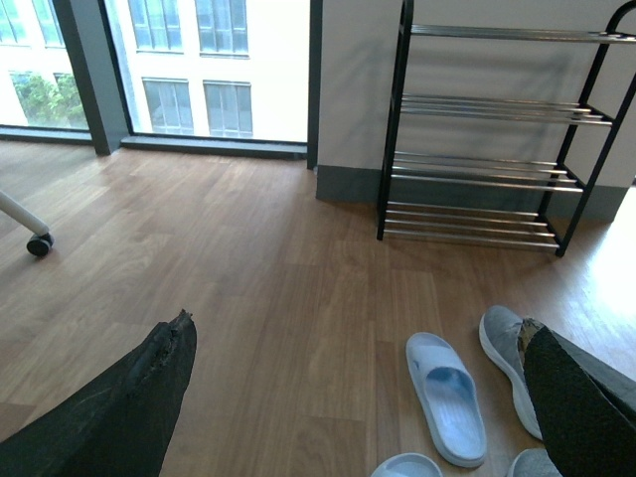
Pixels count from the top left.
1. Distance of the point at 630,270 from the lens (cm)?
97.1 centimetres
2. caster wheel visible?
yes
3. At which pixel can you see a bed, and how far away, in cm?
This image doesn't seem to have a bed in it.
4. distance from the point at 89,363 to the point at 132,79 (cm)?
145.8 centimetres
